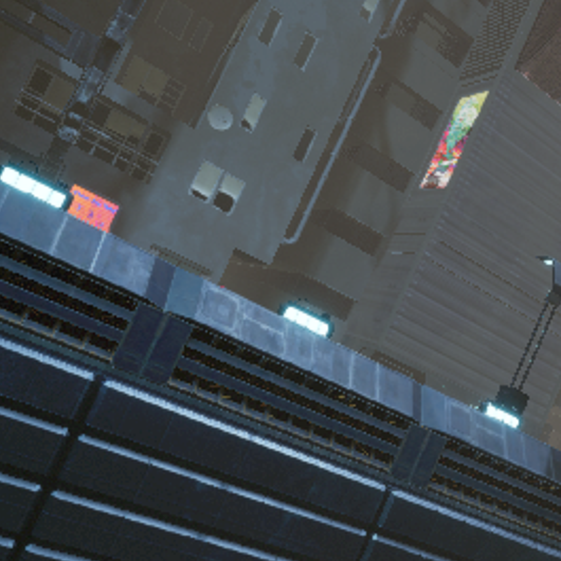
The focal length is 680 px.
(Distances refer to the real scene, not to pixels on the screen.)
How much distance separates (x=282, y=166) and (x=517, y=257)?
10.5 meters

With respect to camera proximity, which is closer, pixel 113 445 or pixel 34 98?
pixel 113 445

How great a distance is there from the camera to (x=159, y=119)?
23.4 m

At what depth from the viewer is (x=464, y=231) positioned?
26.5m

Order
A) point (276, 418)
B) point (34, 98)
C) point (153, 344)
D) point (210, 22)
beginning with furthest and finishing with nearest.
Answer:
1. point (210, 22)
2. point (34, 98)
3. point (276, 418)
4. point (153, 344)

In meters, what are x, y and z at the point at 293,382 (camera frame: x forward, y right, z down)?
(12.61, 0.27, 1.93)

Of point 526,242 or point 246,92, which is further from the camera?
point 526,242

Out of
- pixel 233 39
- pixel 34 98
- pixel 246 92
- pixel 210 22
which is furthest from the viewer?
pixel 210 22

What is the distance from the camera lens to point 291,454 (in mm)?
12177

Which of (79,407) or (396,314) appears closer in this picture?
(79,407)

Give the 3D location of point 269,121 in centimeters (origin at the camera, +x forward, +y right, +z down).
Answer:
(2483, -31, -568)

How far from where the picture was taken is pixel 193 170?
23956mm

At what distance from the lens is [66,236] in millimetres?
11296

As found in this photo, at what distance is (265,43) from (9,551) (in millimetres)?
19325

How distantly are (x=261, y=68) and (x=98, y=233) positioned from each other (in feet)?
48.4

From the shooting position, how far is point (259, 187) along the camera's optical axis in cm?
2485

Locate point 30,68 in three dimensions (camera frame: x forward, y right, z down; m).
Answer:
(21.90, -7.69, -6.52)

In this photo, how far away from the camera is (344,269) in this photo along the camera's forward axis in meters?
28.0

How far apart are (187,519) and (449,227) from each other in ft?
58.7

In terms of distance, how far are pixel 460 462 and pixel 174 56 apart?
20486 millimetres

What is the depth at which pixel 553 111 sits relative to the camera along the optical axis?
90.6ft

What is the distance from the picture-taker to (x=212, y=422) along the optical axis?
1163 centimetres

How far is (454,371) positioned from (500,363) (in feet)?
7.68
